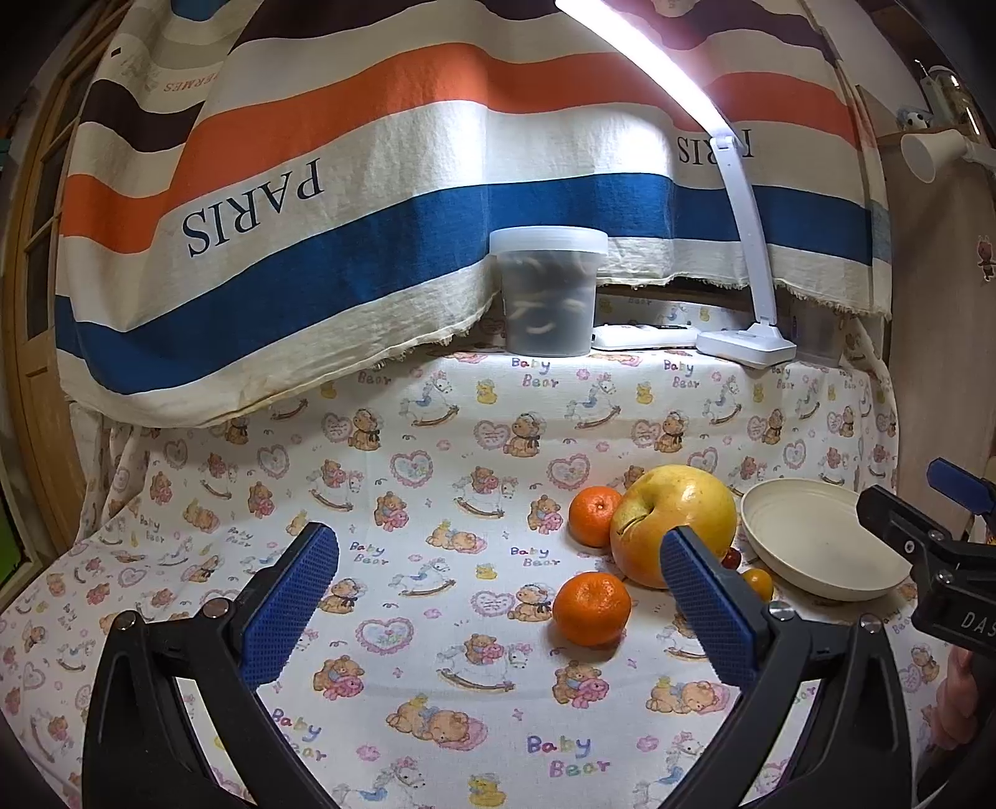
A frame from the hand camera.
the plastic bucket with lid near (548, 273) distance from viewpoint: 285 mm
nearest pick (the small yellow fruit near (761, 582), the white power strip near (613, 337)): The small yellow fruit
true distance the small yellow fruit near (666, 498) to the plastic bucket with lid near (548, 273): 188 mm
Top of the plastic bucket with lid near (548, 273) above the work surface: 242 mm
